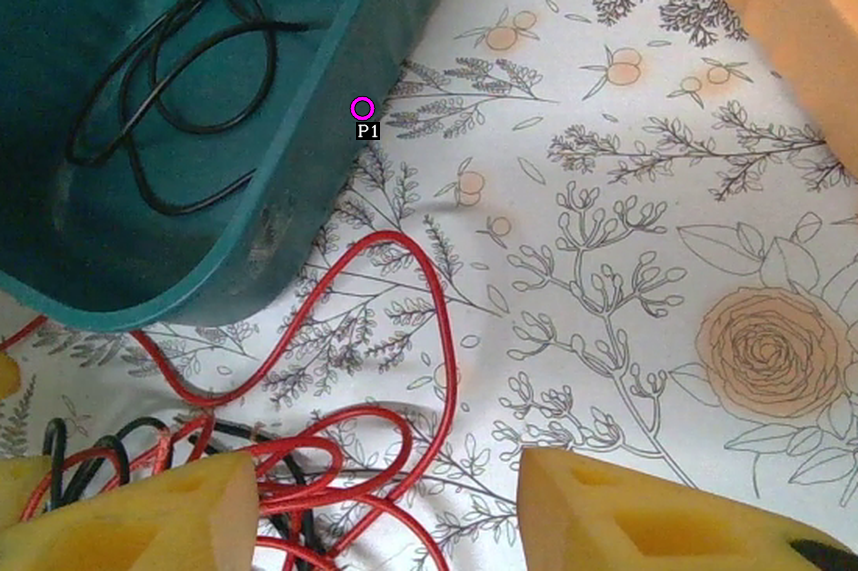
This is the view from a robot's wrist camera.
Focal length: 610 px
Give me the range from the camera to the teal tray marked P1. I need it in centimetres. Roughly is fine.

22cm

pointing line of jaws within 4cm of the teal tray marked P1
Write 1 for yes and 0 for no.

1

